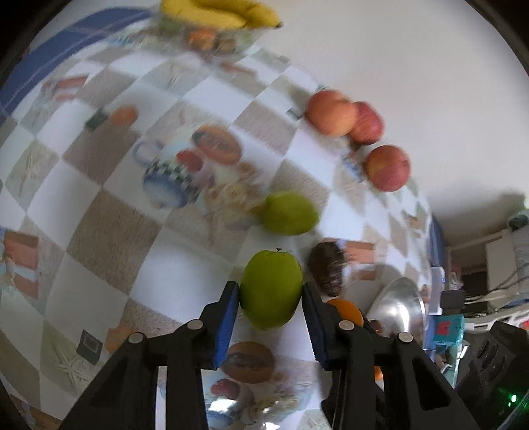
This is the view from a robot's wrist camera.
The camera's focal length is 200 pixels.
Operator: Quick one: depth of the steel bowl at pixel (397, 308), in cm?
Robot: ~26 cm.
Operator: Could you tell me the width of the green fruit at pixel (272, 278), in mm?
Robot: ~35 mm.
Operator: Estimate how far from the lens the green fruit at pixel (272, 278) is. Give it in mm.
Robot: ~108 mm.
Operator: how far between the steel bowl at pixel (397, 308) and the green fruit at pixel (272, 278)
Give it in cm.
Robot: ~27 cm.
